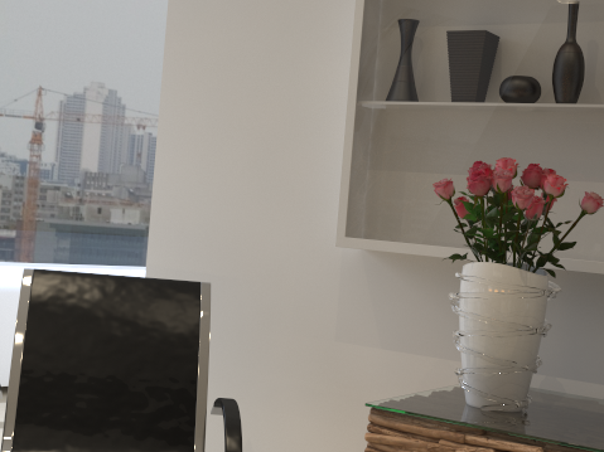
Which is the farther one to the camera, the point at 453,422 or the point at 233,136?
the point at 233,136

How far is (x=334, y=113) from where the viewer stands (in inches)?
150

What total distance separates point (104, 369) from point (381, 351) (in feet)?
2.94

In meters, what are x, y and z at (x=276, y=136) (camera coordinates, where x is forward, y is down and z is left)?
(3.91, -0.31, 0.09)

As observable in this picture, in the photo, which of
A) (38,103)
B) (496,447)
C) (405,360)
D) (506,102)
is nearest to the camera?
(496,447)

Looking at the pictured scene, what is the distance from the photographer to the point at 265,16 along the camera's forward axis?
3.95 meters

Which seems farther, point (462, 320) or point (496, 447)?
point (462, 320)

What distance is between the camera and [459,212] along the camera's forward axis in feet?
9.80

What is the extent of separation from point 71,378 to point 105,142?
384 cm

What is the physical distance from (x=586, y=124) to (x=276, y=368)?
53.2 inches

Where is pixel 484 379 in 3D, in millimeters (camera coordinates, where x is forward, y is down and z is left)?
(2919, 388, -458)

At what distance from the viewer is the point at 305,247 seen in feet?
12.6

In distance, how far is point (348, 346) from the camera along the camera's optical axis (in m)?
3.75

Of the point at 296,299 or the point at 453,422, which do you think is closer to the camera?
the point at 453,422

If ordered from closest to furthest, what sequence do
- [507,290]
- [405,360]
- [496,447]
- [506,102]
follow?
[496,447], [507,290], [506,102], [405,360]

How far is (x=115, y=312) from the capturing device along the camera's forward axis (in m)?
3.59

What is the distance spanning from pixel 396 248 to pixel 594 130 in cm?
68

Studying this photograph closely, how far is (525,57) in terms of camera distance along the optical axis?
10.8 ft

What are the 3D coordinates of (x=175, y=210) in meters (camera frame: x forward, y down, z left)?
(4.13, -0.06, 0.47)

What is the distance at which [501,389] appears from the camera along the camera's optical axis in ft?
9.55

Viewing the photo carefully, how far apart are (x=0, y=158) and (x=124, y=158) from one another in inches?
36.4

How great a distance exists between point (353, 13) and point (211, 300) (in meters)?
1.13

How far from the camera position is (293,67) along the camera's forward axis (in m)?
3.89
